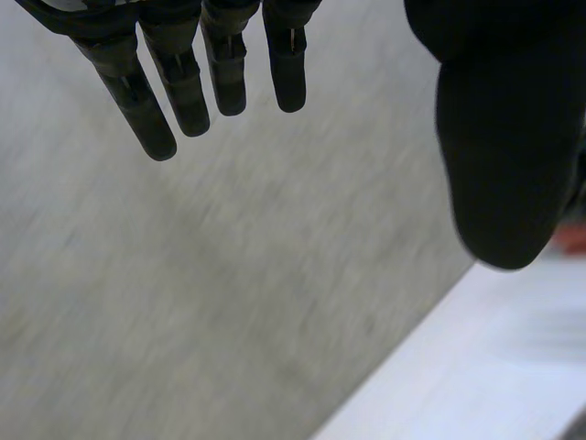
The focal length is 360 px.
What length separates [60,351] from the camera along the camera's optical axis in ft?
1.656

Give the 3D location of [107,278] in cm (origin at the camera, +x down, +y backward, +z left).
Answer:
(8.5, -55.3, 28.8)

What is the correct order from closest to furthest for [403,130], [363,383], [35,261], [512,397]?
[512,397]
[35,261]
[363,383]
[403,130]

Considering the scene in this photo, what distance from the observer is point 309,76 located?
2.706ft

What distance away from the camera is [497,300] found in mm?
620

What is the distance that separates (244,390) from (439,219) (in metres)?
0.573

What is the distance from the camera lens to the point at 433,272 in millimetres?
796

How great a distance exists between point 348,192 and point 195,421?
1.667ft

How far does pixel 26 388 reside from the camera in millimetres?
479

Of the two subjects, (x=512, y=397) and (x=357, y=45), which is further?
(x=357, y=45)

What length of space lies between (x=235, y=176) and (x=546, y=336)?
54.3 cm

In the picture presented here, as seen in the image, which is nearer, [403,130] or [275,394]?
[275,394]

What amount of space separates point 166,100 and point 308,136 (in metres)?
0.292

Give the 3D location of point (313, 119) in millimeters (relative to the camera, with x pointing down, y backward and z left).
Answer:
(-228, -792, -43)

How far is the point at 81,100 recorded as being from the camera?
617mm

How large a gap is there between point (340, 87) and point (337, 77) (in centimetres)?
2.8

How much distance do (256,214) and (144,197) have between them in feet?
0.653

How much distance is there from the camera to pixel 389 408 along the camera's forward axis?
1.746 feet

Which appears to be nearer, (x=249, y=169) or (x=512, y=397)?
(x=512, y=397)

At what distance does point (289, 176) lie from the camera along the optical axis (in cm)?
72.8

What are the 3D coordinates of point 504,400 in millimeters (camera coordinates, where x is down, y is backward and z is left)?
(201, -405, -240)

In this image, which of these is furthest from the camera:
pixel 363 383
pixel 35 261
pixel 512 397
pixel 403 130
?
pixel 403 130

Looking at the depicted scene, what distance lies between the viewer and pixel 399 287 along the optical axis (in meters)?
0.751
